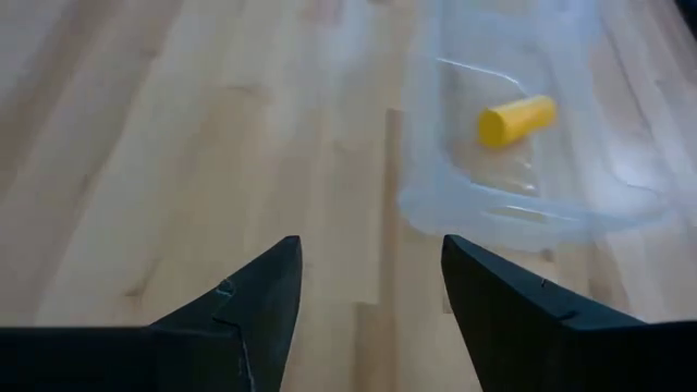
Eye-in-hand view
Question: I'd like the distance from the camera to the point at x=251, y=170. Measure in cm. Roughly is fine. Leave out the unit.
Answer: 24

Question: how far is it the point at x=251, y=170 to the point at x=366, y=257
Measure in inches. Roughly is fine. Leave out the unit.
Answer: 4

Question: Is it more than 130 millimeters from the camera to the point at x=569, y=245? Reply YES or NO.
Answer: YES

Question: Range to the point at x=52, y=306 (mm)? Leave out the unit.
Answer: 182

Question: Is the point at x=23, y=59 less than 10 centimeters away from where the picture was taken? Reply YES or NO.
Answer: NO

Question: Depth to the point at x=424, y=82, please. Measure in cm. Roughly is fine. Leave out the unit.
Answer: 31

